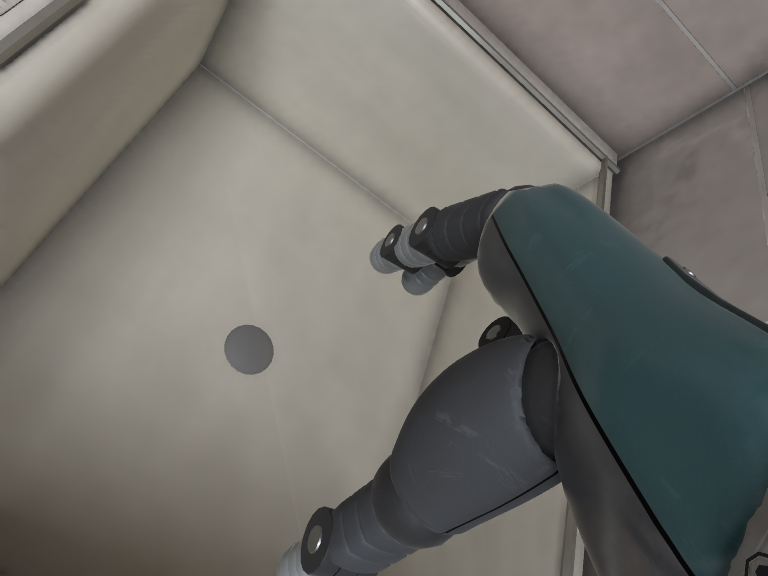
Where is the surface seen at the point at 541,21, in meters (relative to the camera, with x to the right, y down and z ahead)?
(0.170, -0.288, 0.586)

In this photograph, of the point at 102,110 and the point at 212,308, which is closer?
the point at 102,110

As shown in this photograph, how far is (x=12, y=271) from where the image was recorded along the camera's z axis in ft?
1.577

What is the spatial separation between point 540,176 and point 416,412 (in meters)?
0.609

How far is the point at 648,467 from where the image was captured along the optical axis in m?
0.071

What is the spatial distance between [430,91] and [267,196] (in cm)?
23.3

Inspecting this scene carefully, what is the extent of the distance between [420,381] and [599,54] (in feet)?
1.436

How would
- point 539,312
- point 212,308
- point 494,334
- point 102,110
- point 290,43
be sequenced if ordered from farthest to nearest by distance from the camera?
1. point 290,43
2. point 212,308
3. point 102,110
4. point 494,334
5. point 539,312

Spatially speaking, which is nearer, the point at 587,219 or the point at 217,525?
the point at 587,219

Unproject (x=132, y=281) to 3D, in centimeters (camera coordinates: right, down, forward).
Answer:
(-25.3, -0.7, 54.5)

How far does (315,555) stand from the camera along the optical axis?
0.460ft

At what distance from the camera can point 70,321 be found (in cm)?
50.1

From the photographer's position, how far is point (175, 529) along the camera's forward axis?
490 millimetres

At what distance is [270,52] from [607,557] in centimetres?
66.8

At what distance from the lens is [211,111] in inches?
26.42

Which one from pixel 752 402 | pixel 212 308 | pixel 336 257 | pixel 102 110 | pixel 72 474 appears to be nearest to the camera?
pixel 752 402

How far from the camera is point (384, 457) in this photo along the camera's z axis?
2.097 feet

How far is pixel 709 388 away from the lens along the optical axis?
0.234 feet

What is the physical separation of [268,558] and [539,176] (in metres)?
0.522

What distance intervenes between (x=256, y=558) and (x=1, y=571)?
205 mm

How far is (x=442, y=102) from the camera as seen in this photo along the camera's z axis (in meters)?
0.627

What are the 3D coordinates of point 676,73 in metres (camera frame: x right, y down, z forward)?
(0.317, -0.232, 0.588)
